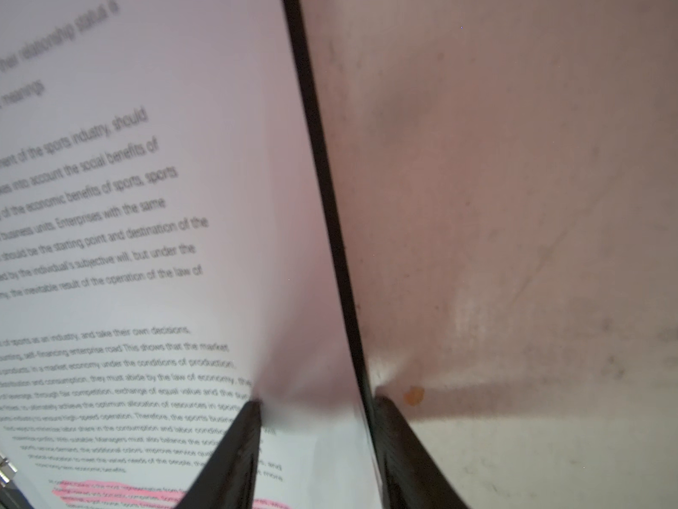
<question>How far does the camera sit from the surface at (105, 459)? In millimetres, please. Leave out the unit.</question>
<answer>129</answer>
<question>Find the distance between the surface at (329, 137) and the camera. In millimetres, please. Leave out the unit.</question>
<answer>66</answer>
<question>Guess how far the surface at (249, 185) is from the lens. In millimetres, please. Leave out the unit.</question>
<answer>69</answer>
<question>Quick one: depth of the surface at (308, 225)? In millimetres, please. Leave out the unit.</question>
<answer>73</answer>
